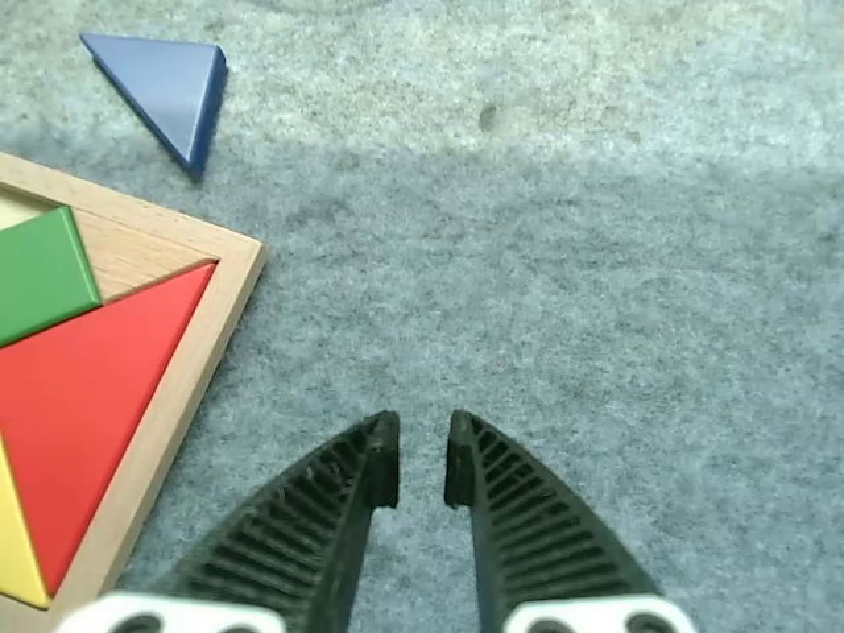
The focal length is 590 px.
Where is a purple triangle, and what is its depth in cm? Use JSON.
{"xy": [165, 79], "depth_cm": 19.3}
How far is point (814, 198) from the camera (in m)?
0.199
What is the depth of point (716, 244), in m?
0.192
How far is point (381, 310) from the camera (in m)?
0.181
